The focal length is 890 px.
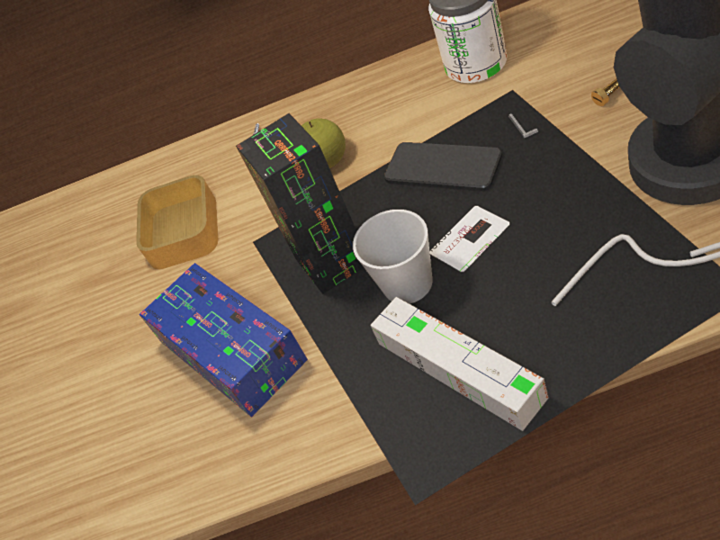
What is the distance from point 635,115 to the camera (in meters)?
1.09

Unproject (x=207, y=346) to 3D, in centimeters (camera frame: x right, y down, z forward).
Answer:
(-16.6, 8.4, 97.5)

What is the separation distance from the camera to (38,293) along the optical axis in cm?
119.7

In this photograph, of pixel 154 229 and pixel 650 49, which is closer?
pixel 650 49

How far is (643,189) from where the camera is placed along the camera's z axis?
1007mm

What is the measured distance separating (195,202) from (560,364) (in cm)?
56.1

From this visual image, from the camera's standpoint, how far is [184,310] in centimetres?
101.8

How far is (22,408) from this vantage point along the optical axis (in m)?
1.08

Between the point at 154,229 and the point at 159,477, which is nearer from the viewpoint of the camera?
the point at 159,477

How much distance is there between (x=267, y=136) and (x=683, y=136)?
17.29 inches

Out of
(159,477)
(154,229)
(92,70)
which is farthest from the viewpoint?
(92,70)

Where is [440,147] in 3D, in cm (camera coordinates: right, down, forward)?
(10.3, -15.7, 114.3)

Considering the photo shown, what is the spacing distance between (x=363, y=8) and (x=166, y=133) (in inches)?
25.28

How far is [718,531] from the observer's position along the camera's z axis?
135.2 centimetres

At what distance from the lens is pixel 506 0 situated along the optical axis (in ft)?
7.57

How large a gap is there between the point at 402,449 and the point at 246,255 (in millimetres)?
360

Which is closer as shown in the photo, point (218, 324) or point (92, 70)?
point (218, 324)

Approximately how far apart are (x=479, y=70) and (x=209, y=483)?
0.64 m

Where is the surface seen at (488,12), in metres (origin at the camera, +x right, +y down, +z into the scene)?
(0.163, -0.328, 1.136)

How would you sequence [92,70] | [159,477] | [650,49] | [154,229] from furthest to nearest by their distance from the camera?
[92,70], [154,229], [159,477], [650,49]

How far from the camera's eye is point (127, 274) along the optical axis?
1173 millimetres

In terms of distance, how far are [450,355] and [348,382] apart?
0.13 metres

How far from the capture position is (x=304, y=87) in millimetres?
2319
